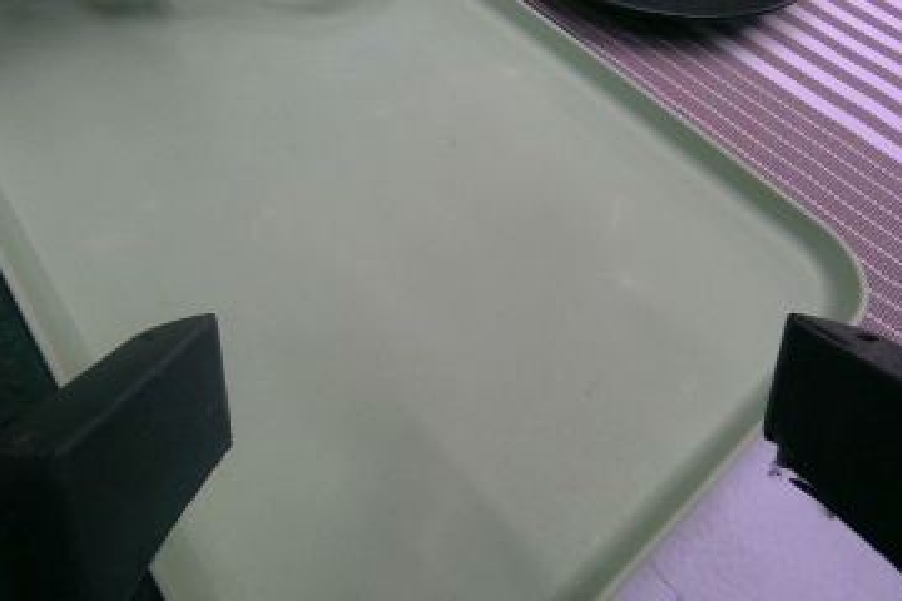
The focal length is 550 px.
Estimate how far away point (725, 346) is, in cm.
20.6
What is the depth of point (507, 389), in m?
0.191
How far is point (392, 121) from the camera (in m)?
0.253
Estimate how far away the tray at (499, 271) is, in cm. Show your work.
True span ~ 30.9 cm
Opposite edges: (21, 300), (863, 300)
Apparent span = 863 - 21 = 842 px
Depth = focal length * true span / apparent span = 550 * 30.9 / 842 = 20.2 cm
